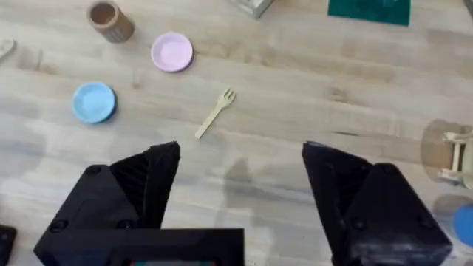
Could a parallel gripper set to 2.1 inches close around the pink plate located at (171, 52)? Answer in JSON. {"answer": false}
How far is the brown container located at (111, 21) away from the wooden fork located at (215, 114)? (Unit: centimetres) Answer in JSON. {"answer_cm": 25}
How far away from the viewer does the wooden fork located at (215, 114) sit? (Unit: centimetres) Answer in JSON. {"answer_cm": 50}
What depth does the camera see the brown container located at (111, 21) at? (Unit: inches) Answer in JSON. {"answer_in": 19}
